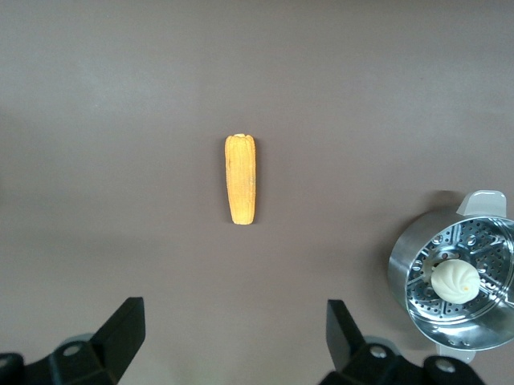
Operator: How far does the corn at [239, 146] sit from the gripper fingertips (inches)?
Robot: 14.7 in
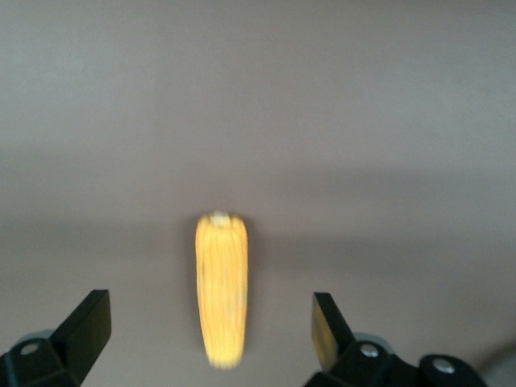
Operator: How far does the corn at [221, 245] sit from the gripper fingertips (inches)?
Robot: 6.3 in
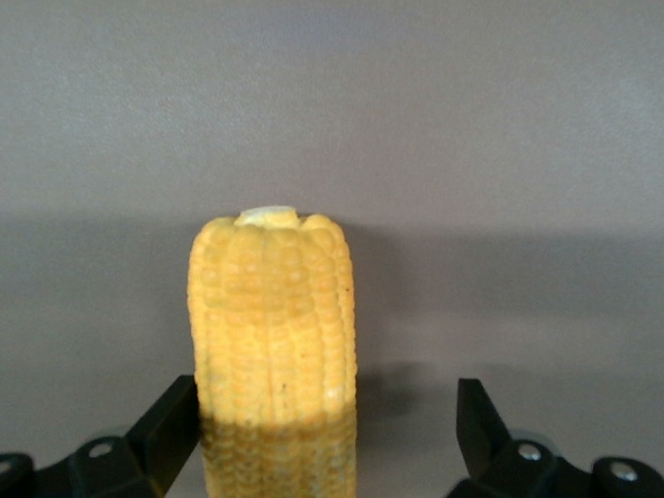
Operator: How far does the corn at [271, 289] sit from the gripper fingertips (inches)?
Robot: 2.4 in
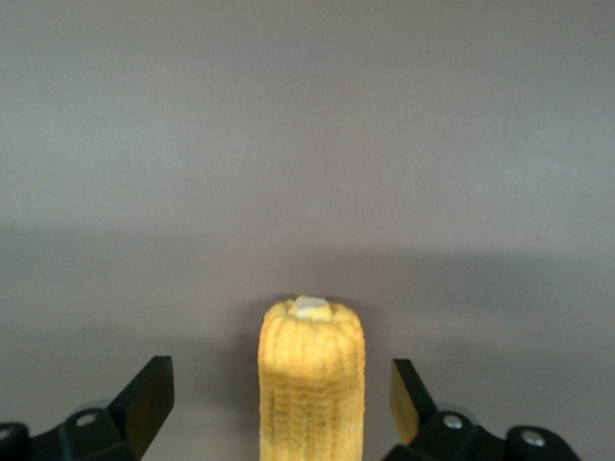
Operator: How far does the corn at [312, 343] sit from the gripper fingertips (inches)?
Robot: 0.6 in
